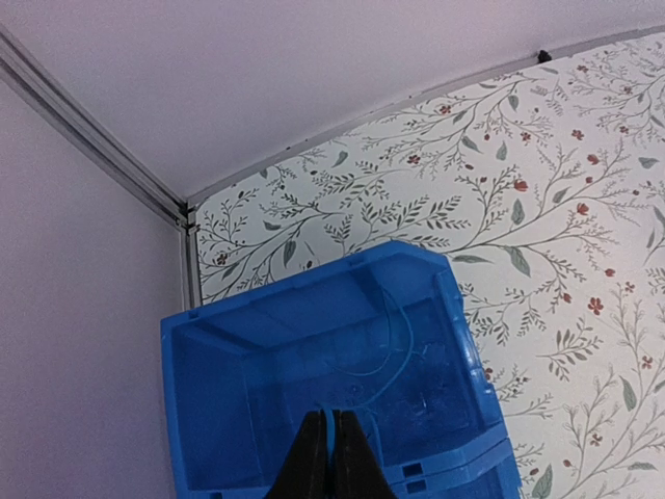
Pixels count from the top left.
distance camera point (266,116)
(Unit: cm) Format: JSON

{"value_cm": 44.0}

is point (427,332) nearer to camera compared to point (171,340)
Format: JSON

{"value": false}

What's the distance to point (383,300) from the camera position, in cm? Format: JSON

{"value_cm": 30.1}

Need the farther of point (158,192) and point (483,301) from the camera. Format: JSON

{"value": "point (158,192)"}

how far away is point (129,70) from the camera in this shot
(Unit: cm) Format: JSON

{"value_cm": 32.1}

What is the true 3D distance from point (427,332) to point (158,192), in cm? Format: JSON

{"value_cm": 40.6}

